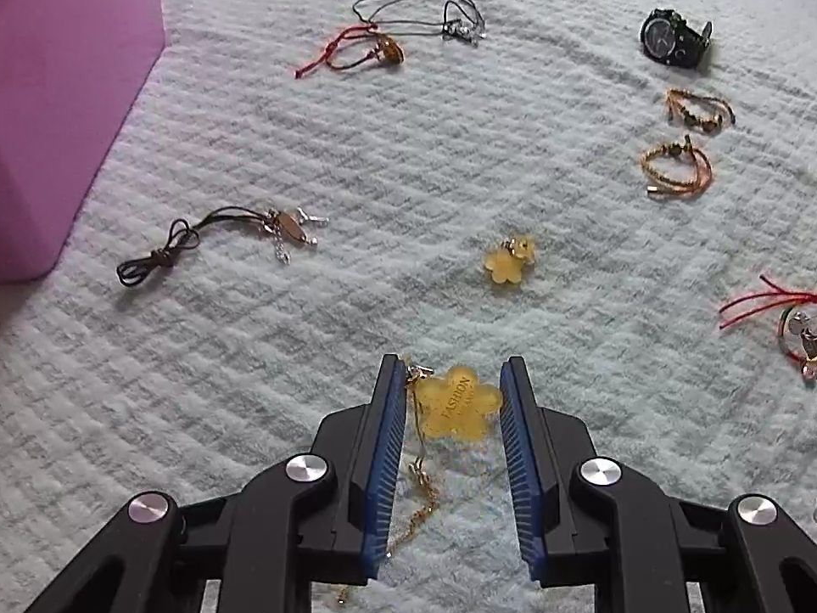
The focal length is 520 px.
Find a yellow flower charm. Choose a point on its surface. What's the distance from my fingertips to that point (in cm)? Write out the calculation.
Where the fingertips would meet: at (452, 376), depth ≈ 13.1 cm
Yellow flower charm: at (455, 407), depth ≈ 11.3 cm
Forward = object depth - fingertip depth = 11.3 - 13.1 = -1.8 cm
Right of the fingertips ≈ 0.1 cm
Down from the fingertips ≈ 0.2 cm
Distance = sqrt(forward^2 + right^2 + down^2) = sqrt((-1.8)^2 + 0.1^2 + 0.2^2) = 1.8 cm
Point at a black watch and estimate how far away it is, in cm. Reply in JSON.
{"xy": [672, 42], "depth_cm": 43.9}
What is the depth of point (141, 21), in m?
0.35
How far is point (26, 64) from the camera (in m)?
0.19
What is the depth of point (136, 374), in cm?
21.0
